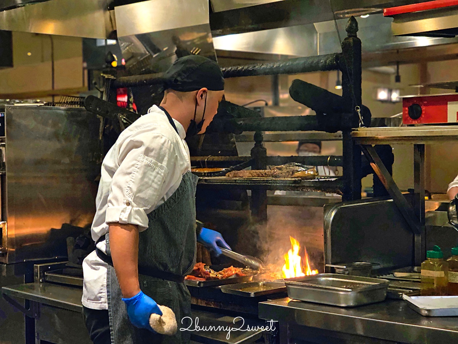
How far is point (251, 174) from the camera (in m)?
2.832
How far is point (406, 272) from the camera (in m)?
2.480
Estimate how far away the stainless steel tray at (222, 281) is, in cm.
256.4
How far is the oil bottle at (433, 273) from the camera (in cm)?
207.2
